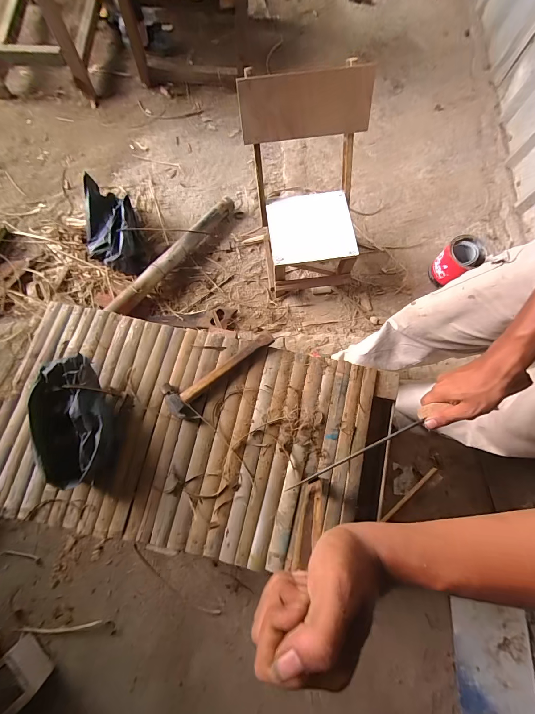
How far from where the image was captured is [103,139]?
137.2 cm

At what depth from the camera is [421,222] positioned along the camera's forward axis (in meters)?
1.301

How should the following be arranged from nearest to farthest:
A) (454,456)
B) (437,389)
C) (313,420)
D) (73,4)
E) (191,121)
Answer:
(437,389)
(313,420)
(454,456)
(191,121)
(73,4)

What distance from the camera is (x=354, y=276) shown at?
47.69 inches

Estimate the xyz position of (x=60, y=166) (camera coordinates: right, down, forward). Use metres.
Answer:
(-0.919, -0.846, 1.346)

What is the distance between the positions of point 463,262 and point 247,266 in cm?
81.4

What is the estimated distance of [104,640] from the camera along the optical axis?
0.866m

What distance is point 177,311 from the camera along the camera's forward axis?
1.163 metres

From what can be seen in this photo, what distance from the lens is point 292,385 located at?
2.014 feet

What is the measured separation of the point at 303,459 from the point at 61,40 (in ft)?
6.102

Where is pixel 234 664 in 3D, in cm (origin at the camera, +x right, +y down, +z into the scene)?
(-9.3, 87.5, 86.2)

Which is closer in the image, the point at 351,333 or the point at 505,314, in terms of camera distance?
the point at 505,314

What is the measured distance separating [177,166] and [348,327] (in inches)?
41.81

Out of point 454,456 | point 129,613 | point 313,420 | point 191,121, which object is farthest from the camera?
point 191,121

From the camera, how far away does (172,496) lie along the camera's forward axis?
1.823 ft

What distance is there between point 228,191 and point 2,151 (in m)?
1.037

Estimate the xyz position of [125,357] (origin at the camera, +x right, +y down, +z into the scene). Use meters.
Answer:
(-0.293, 0.001, 0.622)

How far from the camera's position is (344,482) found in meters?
0.571

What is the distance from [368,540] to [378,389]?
43.4 centimetres

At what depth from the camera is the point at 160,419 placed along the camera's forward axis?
59.0cm

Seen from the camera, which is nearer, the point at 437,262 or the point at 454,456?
the point at 454,456

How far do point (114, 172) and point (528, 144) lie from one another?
5.855 ft

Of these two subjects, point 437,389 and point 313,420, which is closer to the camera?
point 437,389
